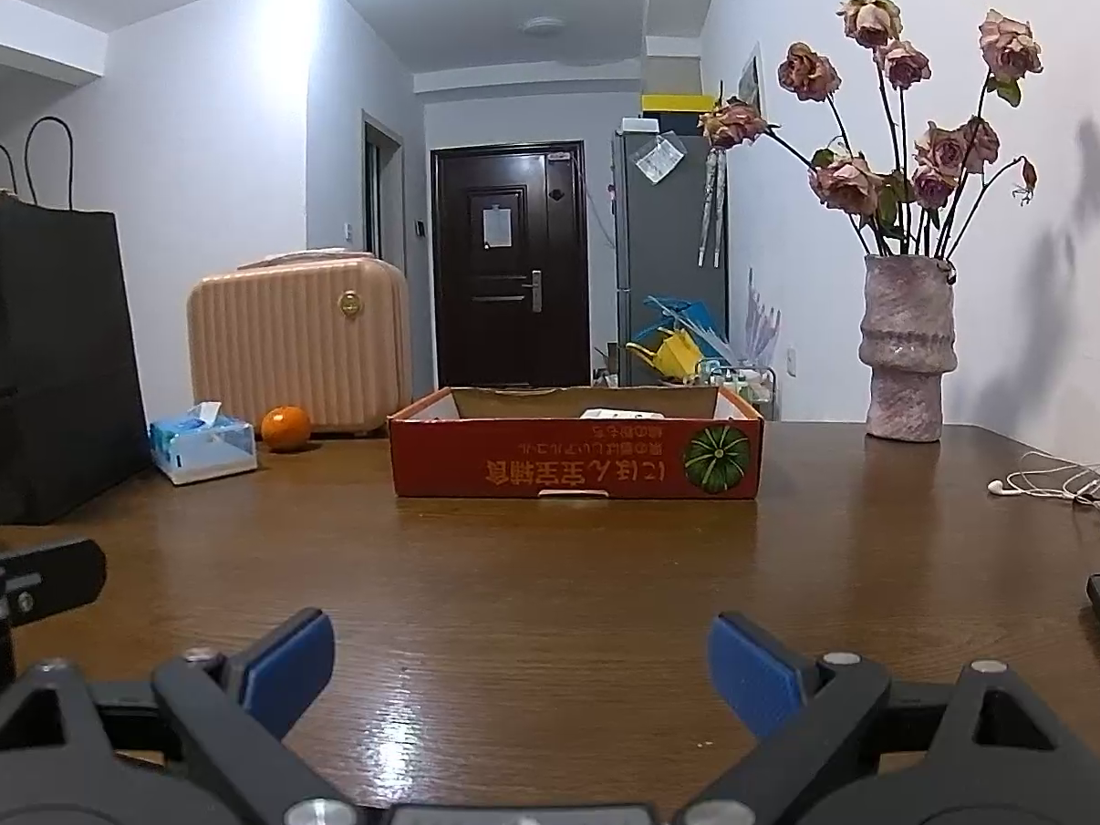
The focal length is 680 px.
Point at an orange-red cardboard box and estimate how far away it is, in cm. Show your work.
Location: (468, 441)
Edge pixels: (390, 440), (761, 443)
Span in pixels = sqrt((761 - 390)^2 + (443 - 440)^2) = 371 px
Real span: about 31.2 cm
Distance from the camera = focal length * real span / span in pixels = 680 * 31.2 / 371 = 57.2 cm
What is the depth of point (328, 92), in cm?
293.6
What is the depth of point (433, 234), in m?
4.85
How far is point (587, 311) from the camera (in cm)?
487.0
